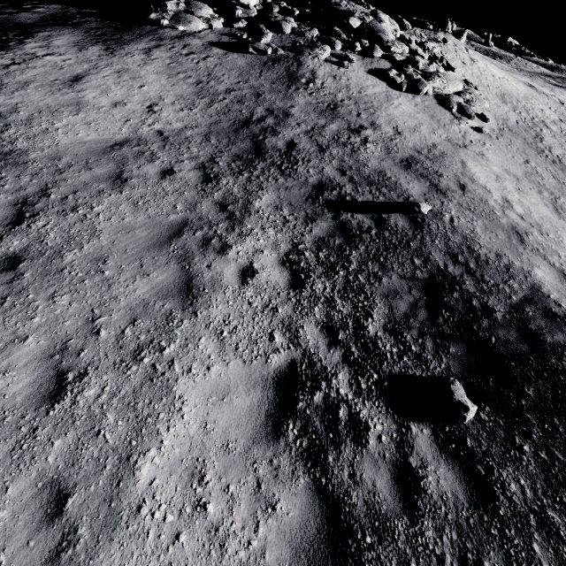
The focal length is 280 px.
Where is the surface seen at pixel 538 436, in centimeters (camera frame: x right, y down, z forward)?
(398, 239, 441)

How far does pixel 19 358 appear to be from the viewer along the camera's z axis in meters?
3.94

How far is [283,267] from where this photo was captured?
5.94m

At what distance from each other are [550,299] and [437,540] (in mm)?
5843

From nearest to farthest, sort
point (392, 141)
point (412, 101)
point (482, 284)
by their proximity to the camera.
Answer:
point (482, 284)
point (392, 141)
point (412, 101)

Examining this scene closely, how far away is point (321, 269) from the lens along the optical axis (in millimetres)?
6180

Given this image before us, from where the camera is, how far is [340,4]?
54.5 feet

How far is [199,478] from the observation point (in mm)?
3314

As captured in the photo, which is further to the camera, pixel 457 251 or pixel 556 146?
pixel 556 146

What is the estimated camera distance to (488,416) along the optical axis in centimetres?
459

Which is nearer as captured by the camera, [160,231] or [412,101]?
[160,231]

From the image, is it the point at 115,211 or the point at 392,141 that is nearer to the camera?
the point at 115,211

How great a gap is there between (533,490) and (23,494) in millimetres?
6248

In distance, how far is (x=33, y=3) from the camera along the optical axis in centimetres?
1432

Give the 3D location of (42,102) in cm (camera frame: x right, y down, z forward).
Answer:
(-728, -547, 855)

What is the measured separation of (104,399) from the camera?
12.2ft

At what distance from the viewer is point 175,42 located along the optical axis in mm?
12633

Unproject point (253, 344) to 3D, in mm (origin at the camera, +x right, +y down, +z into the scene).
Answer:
(-483, 1002, 4613)

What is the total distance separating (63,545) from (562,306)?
9.30m

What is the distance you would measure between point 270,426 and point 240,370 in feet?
2.96

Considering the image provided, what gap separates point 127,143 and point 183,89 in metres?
4.10

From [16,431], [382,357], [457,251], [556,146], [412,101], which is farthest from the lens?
[556,146]

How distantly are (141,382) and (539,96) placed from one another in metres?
33.7
